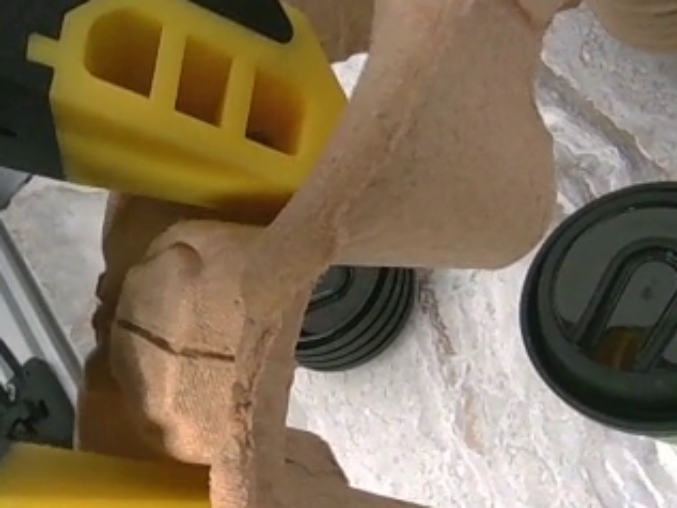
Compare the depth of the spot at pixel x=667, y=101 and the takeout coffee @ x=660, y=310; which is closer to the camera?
takeout coffee @ x=660, y=310
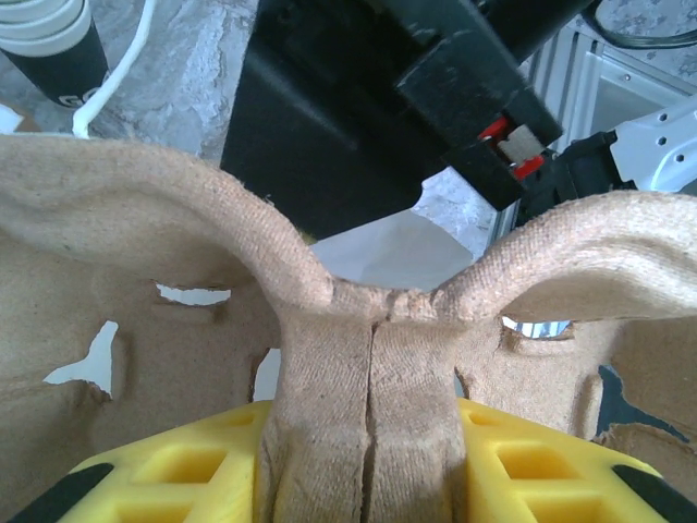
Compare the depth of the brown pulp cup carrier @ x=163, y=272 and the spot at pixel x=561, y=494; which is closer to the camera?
spot at pixel x=561, y=494
